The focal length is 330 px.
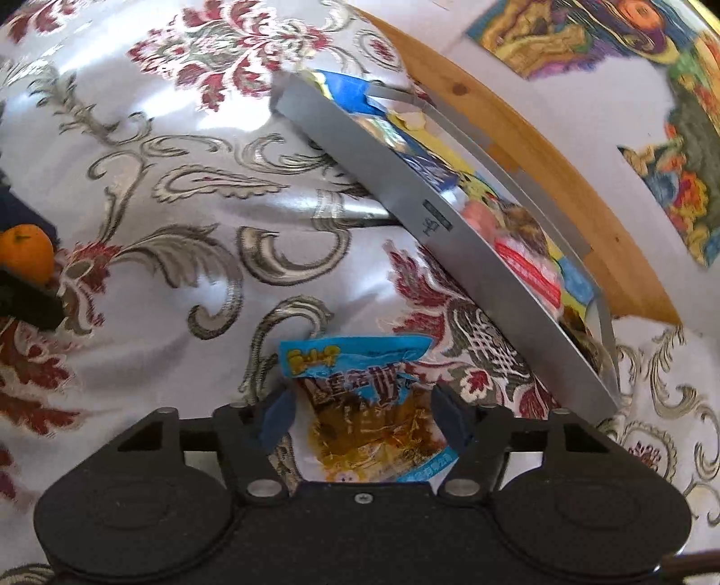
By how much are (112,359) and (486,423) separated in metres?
0.148

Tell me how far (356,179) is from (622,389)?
259 mm

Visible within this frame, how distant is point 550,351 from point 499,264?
0.213 ft

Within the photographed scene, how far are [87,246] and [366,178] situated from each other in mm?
183

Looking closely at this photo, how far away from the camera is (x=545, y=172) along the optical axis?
36.0 centimetres

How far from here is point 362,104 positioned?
301mm

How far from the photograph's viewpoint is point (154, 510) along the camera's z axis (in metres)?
0.042

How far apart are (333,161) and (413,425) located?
20.3 cm

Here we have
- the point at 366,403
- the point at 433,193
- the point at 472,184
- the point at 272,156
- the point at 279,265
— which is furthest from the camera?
the point at 472,184

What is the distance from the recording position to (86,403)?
9.8 cm

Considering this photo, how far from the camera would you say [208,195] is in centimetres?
16.1

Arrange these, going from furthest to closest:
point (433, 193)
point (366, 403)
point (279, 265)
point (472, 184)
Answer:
point (472, 184), point (433, 193), point (279, 265), point (366, 403)

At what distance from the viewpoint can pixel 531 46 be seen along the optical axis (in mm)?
345

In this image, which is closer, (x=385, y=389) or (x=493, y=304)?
(x=385, y=389)

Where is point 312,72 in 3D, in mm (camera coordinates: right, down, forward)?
(-41, -186, 214)

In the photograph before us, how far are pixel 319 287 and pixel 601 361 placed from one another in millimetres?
189

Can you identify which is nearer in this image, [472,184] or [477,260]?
[477,260]

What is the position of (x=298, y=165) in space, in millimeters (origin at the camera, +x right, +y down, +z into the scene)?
(-50, -109, 235)

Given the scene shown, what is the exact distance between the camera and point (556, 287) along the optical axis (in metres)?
0.204

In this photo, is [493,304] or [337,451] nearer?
[337,451]

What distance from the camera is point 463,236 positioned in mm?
196

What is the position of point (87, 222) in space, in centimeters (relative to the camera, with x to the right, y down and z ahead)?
(-15.5, -4.9, 13.5)

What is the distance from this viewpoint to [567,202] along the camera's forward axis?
0.358m
